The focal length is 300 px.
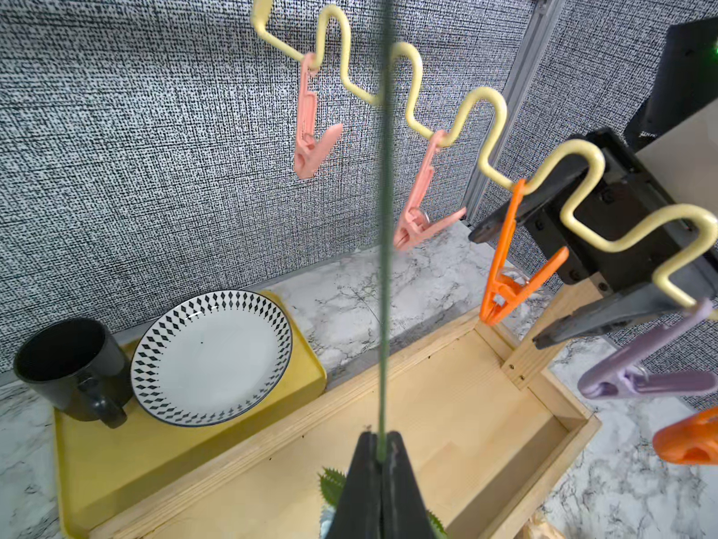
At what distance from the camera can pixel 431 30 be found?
1.586ft

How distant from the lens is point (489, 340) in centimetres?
52.7

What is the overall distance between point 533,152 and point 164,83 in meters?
0.692

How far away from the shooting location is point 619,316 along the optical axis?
0.150m

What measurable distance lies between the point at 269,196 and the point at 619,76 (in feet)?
2.099

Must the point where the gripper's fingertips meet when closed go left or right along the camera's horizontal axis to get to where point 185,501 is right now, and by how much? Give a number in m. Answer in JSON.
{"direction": "left", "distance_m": 0.187}

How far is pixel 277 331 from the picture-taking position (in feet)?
1.561

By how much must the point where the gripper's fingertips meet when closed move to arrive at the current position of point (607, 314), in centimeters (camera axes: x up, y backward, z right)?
(3.0, -5.8, 12.7)

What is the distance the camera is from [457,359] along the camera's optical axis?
1.653 feet

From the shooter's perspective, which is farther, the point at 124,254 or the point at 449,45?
the point at 449,45

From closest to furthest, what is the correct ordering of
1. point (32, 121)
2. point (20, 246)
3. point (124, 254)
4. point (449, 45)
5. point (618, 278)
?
point (618, 278)
point (32, 121)
point (20, 246)
point (124, 254)
point (449, 45)

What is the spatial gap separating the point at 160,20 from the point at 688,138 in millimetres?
451

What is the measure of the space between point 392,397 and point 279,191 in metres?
0.362

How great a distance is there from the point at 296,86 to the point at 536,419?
588 mm

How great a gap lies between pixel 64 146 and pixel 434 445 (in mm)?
560

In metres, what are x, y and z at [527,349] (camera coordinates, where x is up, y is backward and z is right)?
(-0.115, -0.445, 0.259)

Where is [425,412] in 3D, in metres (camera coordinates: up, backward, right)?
(-0.198, -0.436, 0.099)

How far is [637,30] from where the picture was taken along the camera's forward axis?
1.559 feet

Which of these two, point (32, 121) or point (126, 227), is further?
point (126, 227)

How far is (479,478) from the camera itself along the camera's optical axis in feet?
1.269

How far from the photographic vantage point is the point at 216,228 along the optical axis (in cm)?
49.6

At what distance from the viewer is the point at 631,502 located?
15.32 inches

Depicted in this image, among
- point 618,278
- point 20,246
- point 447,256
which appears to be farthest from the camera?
point 447,256

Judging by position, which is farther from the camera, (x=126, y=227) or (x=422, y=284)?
(x=422, y=284)

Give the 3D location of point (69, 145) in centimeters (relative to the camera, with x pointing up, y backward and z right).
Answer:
(12.8, -35.3, -32.0)

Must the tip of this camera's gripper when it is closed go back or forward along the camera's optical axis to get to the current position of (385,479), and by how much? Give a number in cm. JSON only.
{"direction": "back", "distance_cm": 2.4}

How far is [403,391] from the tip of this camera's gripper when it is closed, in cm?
38.3
